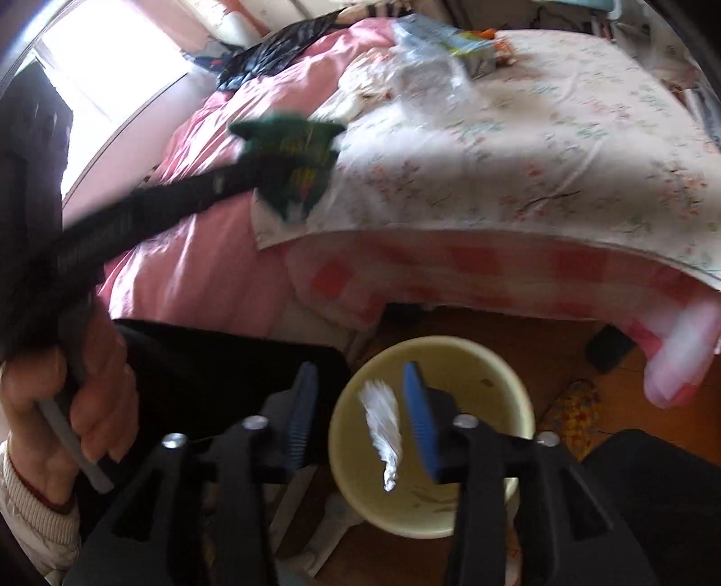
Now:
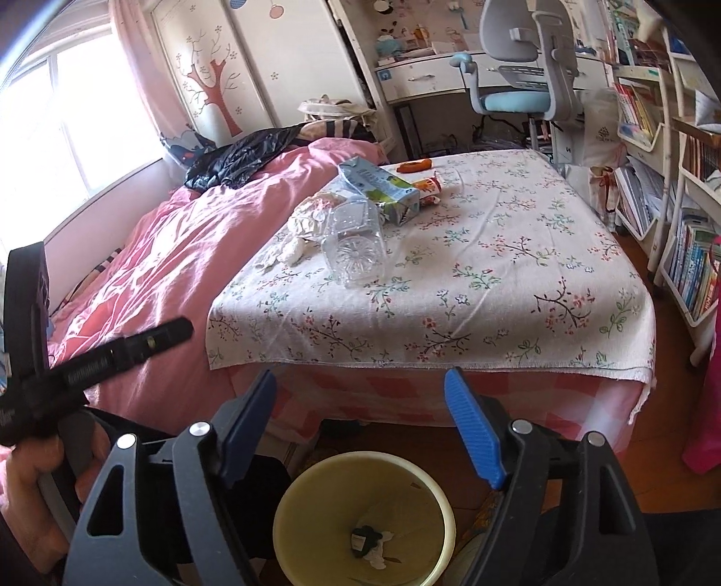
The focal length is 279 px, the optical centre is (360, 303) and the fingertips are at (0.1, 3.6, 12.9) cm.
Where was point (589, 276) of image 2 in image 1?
[698, 160]
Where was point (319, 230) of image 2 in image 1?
[380, 81]
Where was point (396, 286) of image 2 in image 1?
[486, 127]
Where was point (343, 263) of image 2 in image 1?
[417, 104]
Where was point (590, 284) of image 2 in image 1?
[701, 168]
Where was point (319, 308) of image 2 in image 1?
[390, 153]
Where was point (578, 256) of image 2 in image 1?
[681, 137]
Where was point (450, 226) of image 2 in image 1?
[535, 82]
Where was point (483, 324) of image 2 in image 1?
[595, 181]
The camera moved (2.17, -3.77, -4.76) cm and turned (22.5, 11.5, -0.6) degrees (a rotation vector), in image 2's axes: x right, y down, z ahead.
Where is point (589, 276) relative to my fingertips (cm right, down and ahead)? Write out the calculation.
Match in image 1: (698, 160)
Lens distortion: too large to triangulate
Estimated depth ~ 17.2 cm
Right of the camera ~ 19.0 cm
Down from the camera ~ -2.2 cm
From the fingertips = (right, down, depth) - fingertips = (19.0, -2.2, 17.2) - (0.1, 3.6, 12.9) = (18.9, -5.8, 4.3) cm
Between the fingers? no
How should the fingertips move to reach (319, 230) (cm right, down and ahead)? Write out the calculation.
Match in image 1: (380, 81)
Lens distortion: too large to triangulate
Estimated depth ~ 35.3 cm
Right of the camera ~ -5.3 cm
Down from the camera ~ -9.6 cm
From the fingertips = (right, down, depth) - fingertips = (-5.3, -9.6, 35.3) - (0.1, 3.6, 12.9) = (-5.4, -13.2, 22.4) cm
Between the fingers? no
